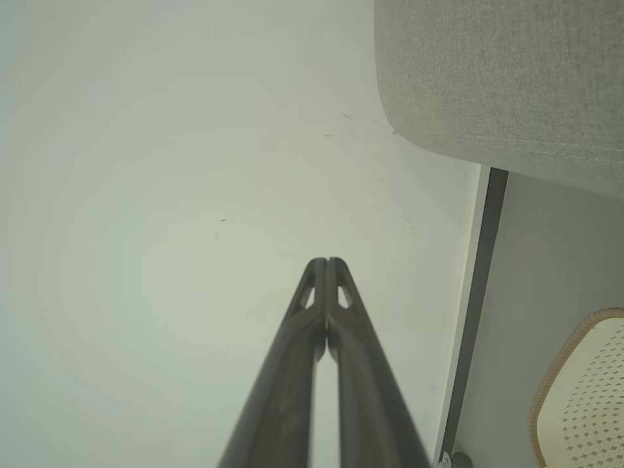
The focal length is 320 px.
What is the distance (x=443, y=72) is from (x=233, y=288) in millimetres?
592

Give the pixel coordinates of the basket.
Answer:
(612,383)

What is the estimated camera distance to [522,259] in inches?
24.52

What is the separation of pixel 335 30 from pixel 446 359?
0.79 m

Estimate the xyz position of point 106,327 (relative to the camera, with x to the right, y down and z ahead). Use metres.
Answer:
(-0.460, 0.211, 0.727)

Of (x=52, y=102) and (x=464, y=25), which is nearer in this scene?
(x=464, y=25)

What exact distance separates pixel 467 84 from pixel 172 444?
42.43 inches

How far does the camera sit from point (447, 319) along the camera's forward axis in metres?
0.76

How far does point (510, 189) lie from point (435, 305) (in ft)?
1.02

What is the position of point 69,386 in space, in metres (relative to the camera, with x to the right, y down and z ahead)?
(-0.596, 0.375, 0.780)

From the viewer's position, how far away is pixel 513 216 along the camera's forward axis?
0.64 m

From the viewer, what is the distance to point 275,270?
696 mm

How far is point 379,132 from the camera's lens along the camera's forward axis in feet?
1.98

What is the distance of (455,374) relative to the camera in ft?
2.65

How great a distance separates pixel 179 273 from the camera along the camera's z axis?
690 millimetres

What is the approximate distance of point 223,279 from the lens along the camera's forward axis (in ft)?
2.29

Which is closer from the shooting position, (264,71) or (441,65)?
(441,65)

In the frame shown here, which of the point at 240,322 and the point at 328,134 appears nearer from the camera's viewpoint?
the point at 328,134
